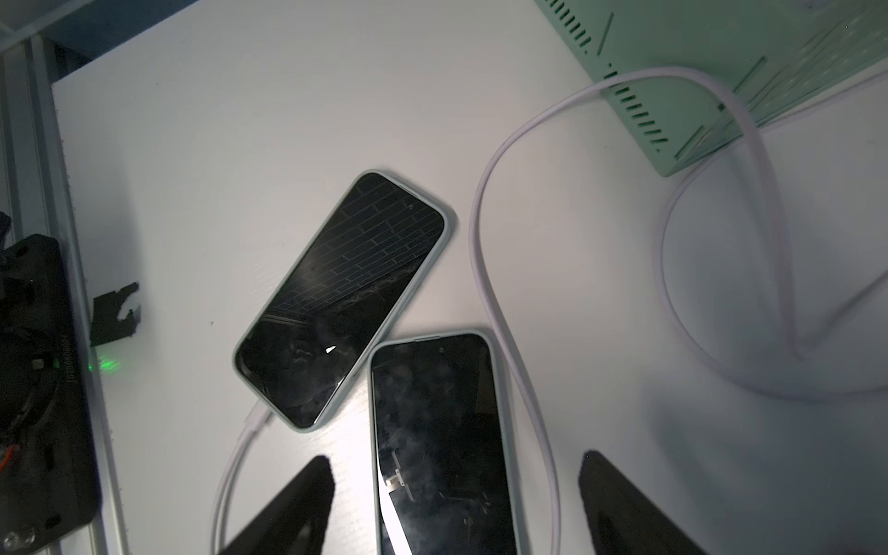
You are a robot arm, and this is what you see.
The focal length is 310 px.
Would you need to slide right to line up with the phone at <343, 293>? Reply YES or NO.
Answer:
NO
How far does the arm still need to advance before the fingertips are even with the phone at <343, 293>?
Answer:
4.3 inches
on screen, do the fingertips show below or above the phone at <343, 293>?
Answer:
below
